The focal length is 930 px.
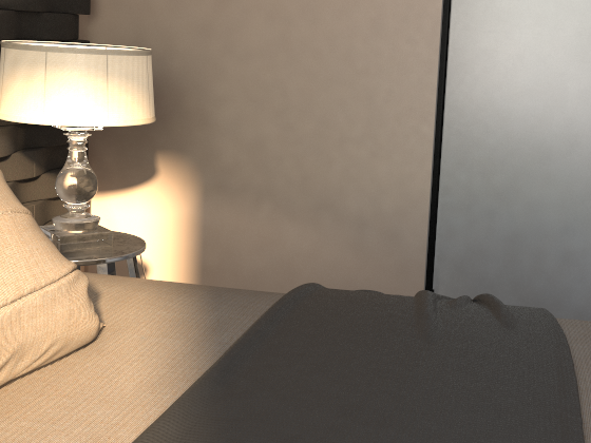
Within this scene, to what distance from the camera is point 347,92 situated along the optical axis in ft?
12.4

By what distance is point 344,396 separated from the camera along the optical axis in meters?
1.50

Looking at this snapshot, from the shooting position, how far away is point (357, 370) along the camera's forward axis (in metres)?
1.60

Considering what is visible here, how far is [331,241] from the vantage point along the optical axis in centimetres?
391

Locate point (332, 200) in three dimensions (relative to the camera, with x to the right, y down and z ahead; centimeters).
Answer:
(15, -9, 388)

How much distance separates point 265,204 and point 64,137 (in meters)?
0.82

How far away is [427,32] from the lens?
11.9 ft

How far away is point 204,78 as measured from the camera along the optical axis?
394 centimetres

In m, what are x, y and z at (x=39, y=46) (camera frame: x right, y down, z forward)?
(-0.72, -0.50, 2.81)

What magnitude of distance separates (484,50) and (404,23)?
13.4 inches

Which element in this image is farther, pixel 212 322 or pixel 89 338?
pixel 212 322

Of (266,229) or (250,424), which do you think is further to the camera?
(266,229)

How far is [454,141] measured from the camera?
12.3 feet

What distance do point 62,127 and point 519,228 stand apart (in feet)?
5.90

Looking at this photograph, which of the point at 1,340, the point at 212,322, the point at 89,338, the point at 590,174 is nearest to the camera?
the point at 1,340

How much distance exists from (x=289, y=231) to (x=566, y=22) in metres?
1.43

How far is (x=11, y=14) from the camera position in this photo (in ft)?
11.0

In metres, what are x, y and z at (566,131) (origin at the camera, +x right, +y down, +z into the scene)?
(1.08, -0.36, 3.61)

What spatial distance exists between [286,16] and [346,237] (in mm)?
940

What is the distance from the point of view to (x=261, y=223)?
13.1 ft

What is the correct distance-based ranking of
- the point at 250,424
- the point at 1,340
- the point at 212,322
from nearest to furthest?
1. the point at 250,424
2. the point at 1,340
3. the point at 212,322

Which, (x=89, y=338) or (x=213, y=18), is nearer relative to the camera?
(x=89, y=338)

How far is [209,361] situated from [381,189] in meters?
2.21
